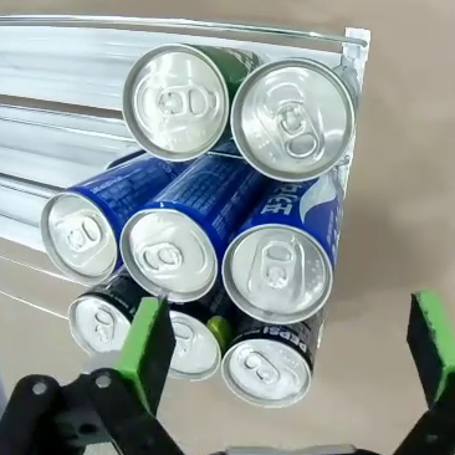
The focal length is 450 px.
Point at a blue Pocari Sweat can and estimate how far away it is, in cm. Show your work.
Position in the image: (174, 240)
Opposite edges: (149, 201), (227, 242)
Span in pixels = √((227 − 149)² + (242 − 201)²) = 88 px
Physical span ≈ 4.2 cm
Depth = focal length × physical span ÷ span in pixels = 450 × 4.2 ÷ 88 = 21.5 cm
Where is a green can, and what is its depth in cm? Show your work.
Position in the image: (180, 86)
Opposite edges: (155, 156), (203, 46)
Span in pixels = √((203 − 155)² + (156 − 46)²) = 120 px
Physical span ≈ 5.4 cm
Depth = focal length × physical span ÷ span in pixels = 450 × 5.4 ÷ 120 = 20.2 cm
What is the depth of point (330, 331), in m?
0.37
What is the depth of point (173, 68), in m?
0.19
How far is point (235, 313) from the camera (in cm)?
26.0
